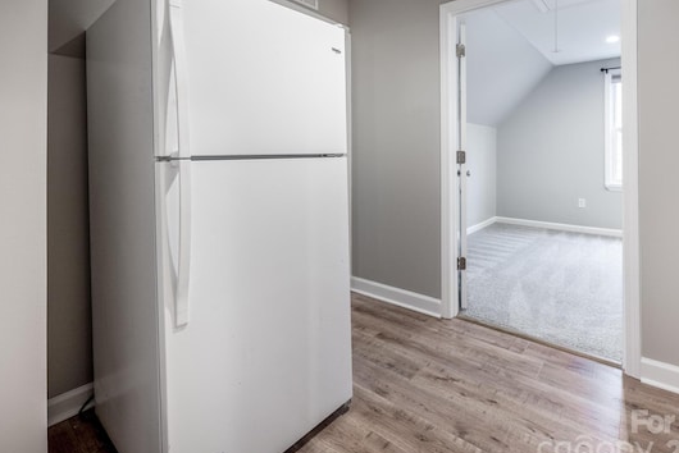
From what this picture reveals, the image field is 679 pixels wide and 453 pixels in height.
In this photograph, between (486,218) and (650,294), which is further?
(486,218)

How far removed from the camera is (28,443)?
1016 mm

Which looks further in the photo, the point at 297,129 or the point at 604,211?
the point at 604,211

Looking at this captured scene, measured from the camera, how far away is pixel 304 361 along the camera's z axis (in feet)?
5.11

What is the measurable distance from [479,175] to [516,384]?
447cm

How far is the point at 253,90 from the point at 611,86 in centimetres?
592

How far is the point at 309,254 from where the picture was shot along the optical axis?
1.54 m

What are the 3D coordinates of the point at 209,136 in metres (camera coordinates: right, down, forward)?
(-0.39, -0.27, 1.17)

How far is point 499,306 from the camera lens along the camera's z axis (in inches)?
117

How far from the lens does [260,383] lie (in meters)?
1.40

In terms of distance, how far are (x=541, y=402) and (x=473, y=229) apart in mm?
4230

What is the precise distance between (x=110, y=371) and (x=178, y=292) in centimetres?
71

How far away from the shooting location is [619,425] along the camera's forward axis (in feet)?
5.40

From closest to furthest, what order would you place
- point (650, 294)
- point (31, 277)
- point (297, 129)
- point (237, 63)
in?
point (31, 277)
point (237, 63)
point (297, 129)
point (650, 294)

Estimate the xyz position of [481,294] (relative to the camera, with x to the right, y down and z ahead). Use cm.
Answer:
(118, 57, 323)

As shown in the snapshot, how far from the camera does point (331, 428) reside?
1698mm

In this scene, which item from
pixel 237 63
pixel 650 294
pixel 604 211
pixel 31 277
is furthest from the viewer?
pixel 604 211

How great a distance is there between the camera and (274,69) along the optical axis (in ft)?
4.39

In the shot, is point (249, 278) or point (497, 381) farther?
point (497, 381)

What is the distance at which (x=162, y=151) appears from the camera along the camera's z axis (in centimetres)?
109

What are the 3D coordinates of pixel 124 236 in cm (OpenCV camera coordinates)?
(-73, 3, 136)

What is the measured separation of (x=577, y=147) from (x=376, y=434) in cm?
556

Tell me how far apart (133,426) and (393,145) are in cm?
234
